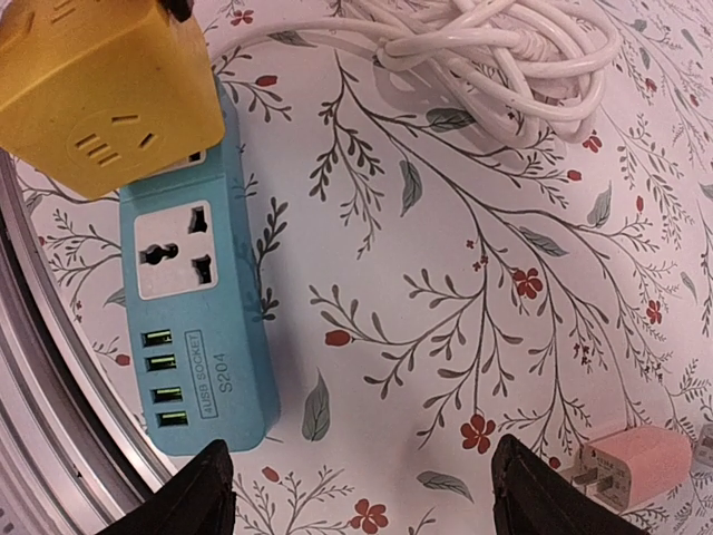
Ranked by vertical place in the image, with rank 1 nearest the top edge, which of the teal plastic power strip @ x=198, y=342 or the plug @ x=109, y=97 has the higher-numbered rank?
the teal plastic power strip
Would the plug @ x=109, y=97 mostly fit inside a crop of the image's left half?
yes
